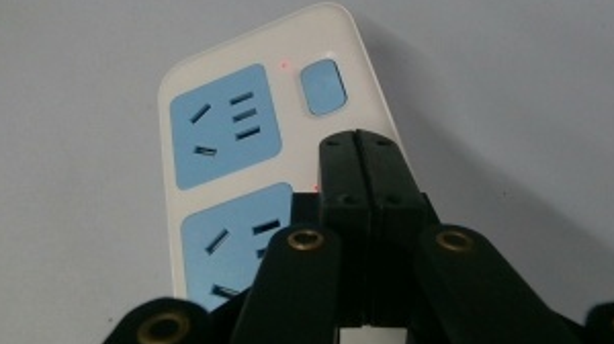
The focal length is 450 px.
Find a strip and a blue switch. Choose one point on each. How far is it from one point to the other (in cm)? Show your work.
Strip: pixel (224, 166), depth ≈ 12.9 cm
Blue switch: pixel (322, 84), depth ≈ 13.0 cm
Gap in the image plane ≈ 3.7 cm
Depth gap = 13.0 - 12.9 = 0.1 cm
Total distance = √(gap in the image plane² + depth gap²) = √(3.7² + 0.1²) = 3.7 cm
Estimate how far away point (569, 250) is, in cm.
11.8
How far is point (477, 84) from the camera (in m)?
0.15
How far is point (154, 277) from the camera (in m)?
0.15
